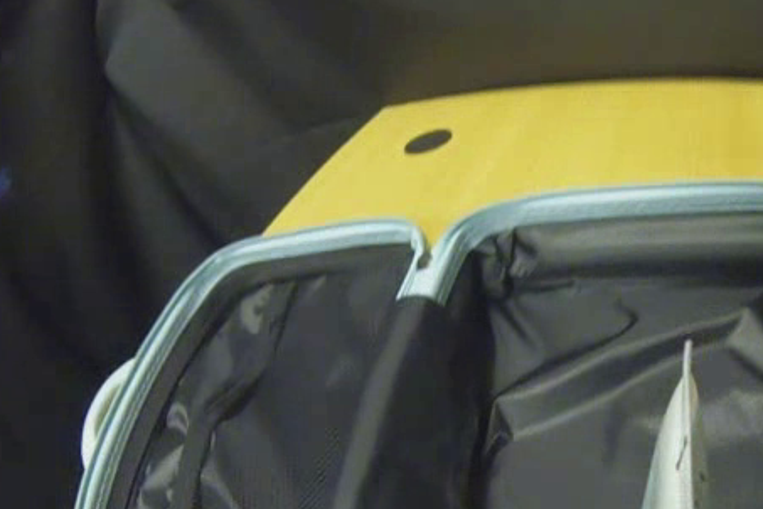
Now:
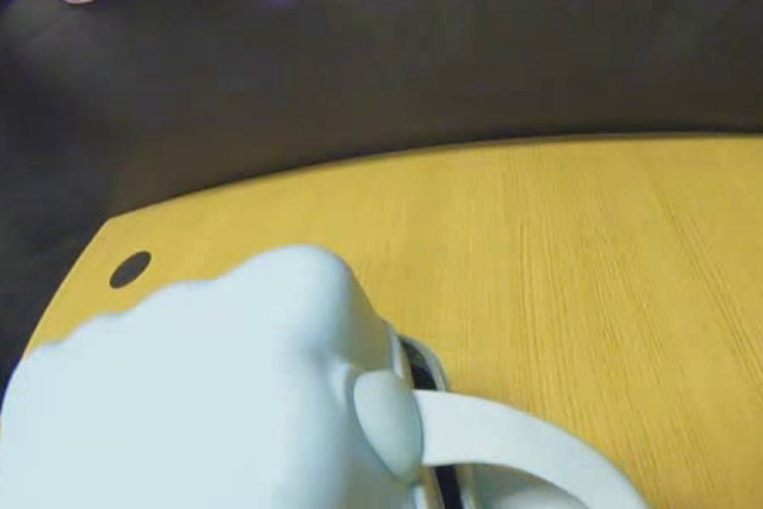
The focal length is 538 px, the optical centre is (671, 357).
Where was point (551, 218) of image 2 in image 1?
out of view
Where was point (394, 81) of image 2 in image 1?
[700, 18]
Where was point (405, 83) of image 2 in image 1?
[710, 21]
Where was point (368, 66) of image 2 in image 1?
[676, 2]
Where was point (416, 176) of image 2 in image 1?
[717, 103]
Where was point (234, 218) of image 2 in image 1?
[532, 118]
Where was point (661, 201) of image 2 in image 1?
out of view
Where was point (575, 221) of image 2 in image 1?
out of view
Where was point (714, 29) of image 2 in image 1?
out of view
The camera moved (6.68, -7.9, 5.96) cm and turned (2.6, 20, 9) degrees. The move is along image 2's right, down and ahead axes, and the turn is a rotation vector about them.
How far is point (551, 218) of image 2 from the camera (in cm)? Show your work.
Match in image 1: out of view, so can't triangulate
Depth ≈ 43.3 cm
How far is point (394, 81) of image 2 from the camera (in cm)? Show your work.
Match in image 1: (700, 18)
Lens distortion: too large to triangulate
Depth ≈ 39.8 cm
